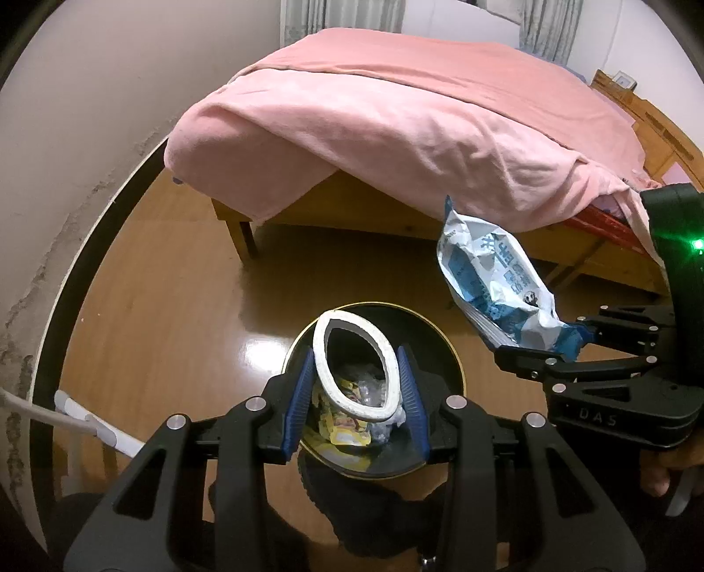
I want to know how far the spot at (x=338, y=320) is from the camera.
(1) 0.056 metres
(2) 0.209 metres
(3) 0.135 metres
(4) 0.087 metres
3

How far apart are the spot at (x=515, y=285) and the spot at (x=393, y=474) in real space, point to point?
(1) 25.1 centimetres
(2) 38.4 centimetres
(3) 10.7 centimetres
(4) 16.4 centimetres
1

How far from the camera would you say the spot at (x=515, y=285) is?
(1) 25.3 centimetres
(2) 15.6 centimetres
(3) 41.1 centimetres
2

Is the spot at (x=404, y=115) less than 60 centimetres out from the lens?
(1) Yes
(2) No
1

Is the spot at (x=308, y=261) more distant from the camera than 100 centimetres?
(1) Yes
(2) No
2

